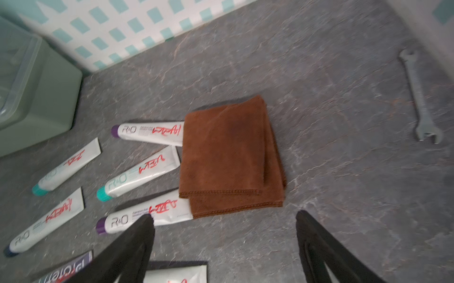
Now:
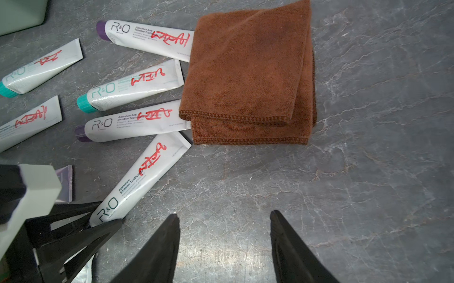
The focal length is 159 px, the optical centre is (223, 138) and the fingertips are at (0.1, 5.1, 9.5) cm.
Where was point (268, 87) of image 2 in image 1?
[243, 163]
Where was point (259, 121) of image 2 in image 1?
[240, 193]
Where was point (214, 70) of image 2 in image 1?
[201, 154]
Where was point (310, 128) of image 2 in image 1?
[282, 192]
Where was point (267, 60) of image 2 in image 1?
[238, 142]
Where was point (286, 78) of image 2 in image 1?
[254, 156]
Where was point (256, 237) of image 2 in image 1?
out of view
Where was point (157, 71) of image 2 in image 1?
[158, 157]
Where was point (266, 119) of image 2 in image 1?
[245, 191]
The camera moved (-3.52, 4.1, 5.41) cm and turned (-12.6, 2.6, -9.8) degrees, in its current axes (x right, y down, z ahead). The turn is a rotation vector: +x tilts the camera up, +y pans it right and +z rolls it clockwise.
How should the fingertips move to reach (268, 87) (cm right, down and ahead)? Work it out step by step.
Same point in image 1: (243, 163)
Lens distortion: small, but non-square pixels can throw off triangulation
Estimated depth ~ 17.8 cm
Right of the camera ~ 5.1 cm
Down from the camera ~ -5.4 cm
Offset = (right, down, depth) - fingertips = (5.1, -5.4, 17.8) - (0.1, 5.1, 9.5) = (5.0, -10.5, 8.3) cm
Between the fingers? no
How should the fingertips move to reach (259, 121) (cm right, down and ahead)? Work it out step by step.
Same point in image 1: (240, 193)
Lens distortion: small, but non-square pixels can throw off triangulation
Estimated depth ~ 17.7 cm
Right of the camera ~ 4.0 cm
Down from the camera ~ -1.7 cm
Offset = (right, down, depth) - fingertips = (4.0, -1.7, 17.7) - (0.1, 5.1, 9.5) = (3.9, -6.8, 8.2) cm
Between the fingers? no
